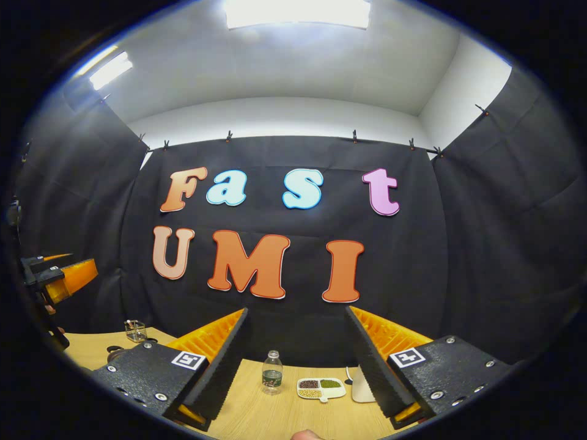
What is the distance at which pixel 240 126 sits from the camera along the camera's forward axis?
2063 millimetres

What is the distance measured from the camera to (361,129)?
6.880ft

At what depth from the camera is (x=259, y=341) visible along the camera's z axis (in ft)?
2.206

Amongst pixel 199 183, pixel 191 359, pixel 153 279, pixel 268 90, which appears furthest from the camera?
pixel 268 90

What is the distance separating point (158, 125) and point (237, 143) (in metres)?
2.087

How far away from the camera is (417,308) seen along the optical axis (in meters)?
0.686

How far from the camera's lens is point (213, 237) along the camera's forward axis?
858 mm

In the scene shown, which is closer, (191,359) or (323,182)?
(191,359)

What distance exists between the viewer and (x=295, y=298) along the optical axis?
741mm

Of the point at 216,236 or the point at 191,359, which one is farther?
the point at 216,236

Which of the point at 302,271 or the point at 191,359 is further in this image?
the point at 302,271

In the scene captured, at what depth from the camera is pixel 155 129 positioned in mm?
2039

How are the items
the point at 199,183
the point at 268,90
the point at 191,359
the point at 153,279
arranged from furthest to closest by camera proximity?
1. the point at 268,90
2. the point at 199,183
3. the point at 153,279
4. the point at 191,359

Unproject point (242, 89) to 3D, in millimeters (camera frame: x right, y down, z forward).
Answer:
(-663, -2025, 2127)

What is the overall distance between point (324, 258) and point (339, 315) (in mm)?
271

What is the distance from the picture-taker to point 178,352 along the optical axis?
60mm

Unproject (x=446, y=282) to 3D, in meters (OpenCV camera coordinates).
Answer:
(0.738, 0.316, 0.719)

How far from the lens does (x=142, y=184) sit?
3.163ft

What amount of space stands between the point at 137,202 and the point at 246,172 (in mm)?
672

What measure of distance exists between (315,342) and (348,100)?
3088 mm

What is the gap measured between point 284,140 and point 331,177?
0.389 meters

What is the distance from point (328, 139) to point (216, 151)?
2.151 feet

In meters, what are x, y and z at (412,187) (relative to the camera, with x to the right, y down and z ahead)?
(0.617, -0.208, 0.914)
